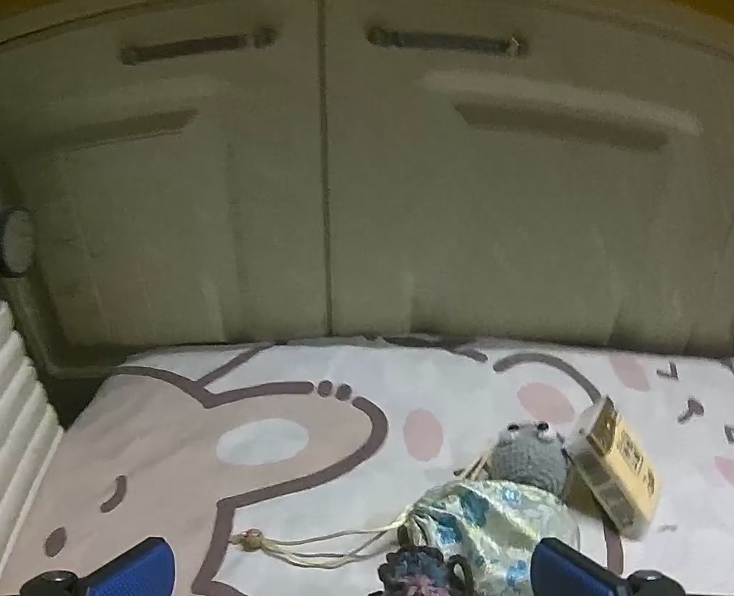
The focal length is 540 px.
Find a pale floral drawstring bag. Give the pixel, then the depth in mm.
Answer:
[492, 526], 267 mm

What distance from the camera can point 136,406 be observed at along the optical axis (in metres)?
0.394

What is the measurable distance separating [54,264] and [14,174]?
0.090 m

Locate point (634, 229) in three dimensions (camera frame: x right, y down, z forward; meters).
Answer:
(0.218, -0.065, 0.408)

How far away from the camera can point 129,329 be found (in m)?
0.452

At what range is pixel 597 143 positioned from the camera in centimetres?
36.9

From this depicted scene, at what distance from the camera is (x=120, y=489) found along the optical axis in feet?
1.063

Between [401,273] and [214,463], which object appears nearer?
[214,463]

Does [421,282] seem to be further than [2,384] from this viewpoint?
Yes

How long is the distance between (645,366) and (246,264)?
1.166ft

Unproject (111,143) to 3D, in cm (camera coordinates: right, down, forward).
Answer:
(-18.5, -12.3, 36.2)

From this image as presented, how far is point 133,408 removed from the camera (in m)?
0.394

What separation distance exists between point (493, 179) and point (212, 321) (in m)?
0.257

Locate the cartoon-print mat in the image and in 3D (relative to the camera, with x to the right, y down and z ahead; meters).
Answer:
(282, 468), at (-0.056, 0.112, 0.343)

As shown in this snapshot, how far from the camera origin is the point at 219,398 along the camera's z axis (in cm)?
39.8

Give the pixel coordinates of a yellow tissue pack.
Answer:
[619, 476]

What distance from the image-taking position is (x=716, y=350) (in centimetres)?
47.1

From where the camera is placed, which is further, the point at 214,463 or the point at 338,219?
the point at 338,219

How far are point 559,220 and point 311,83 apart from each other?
0.211 meters

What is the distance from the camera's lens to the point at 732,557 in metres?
0.273
